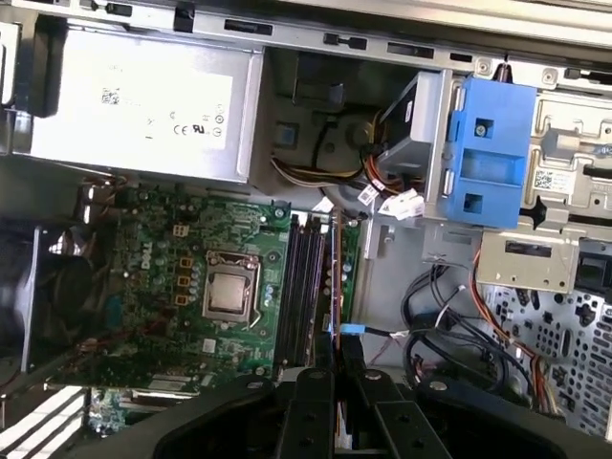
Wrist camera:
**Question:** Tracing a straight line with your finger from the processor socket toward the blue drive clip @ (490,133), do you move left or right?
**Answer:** Right.

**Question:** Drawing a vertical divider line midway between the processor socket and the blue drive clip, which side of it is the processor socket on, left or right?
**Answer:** Left.

